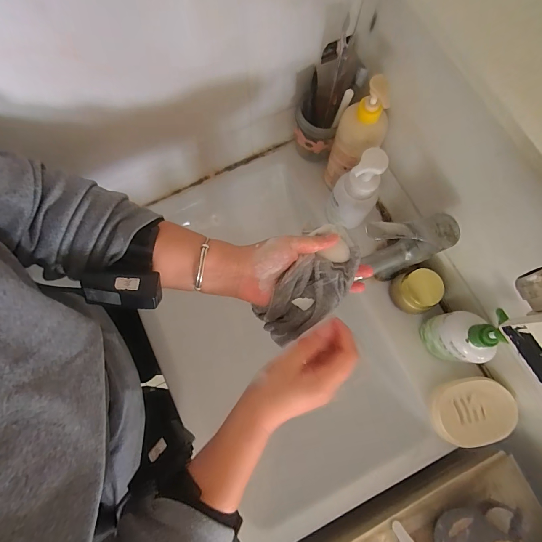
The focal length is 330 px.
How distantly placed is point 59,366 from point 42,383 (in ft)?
0.071

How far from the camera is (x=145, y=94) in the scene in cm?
39.4

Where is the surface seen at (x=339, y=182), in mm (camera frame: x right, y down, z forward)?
(106, -136, 499)

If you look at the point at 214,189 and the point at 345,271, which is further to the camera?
the point at 214,189

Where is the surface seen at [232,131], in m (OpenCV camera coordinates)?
(-0.060, -0.221, 0.515)

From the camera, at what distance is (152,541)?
10.50 inches

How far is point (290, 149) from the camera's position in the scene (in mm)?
620

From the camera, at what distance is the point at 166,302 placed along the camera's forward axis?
53.6 centimetres

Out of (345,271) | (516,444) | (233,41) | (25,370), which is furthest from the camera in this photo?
(516,444)

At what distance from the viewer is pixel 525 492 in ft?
1.516

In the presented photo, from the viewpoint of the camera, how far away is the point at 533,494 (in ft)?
1.500

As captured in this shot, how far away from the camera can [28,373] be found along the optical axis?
0.217 meters

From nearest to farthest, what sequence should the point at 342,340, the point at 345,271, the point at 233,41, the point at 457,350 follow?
the point at 342,340, the point at 345,271, the point at 233,41, the point at 457,350

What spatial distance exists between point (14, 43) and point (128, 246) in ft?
0.650

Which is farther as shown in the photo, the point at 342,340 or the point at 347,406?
the point at 347,406

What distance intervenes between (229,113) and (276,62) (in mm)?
93

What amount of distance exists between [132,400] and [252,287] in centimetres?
21.2

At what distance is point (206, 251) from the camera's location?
0.343 metres

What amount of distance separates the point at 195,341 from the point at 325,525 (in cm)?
33.6

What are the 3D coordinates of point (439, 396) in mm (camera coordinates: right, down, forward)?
(252, 187, 485)

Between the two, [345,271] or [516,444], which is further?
[516,444]

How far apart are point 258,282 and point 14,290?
0.209 meters

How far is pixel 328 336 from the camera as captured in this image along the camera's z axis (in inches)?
12.74
